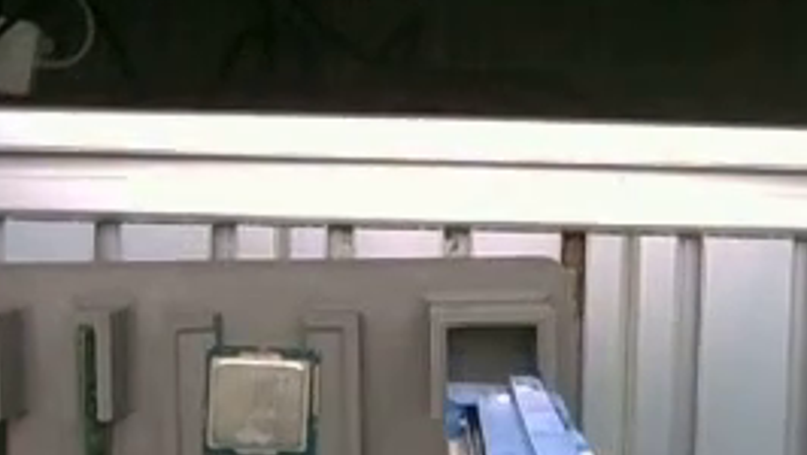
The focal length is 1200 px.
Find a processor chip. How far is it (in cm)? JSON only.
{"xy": [262, 389], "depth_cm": 39.1}
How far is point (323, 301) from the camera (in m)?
0.40
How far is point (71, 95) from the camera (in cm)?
122.4
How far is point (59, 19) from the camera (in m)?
1.22
